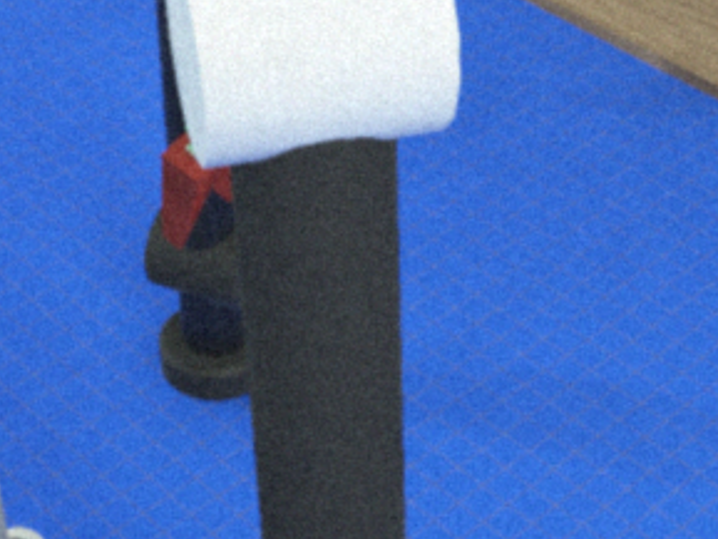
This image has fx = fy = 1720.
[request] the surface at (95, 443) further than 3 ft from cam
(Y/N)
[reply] Y
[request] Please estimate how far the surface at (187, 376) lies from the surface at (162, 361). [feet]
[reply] 0.1 ft
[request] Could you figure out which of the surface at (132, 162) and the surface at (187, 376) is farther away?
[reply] The surface at (132, 162)
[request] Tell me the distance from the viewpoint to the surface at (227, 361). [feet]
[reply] 4.6 ft
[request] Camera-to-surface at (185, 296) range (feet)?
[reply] 4.5 ft
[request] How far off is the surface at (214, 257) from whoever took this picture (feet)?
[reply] 4.4 ft
